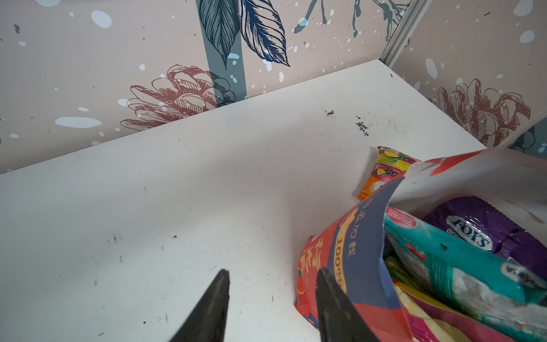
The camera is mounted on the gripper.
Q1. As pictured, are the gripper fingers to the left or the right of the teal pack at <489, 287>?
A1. left

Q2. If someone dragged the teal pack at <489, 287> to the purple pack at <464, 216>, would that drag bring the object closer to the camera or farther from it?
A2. farther

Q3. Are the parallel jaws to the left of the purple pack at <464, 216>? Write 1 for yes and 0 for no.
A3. 1

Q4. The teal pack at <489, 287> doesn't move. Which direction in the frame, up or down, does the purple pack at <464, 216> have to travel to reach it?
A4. down

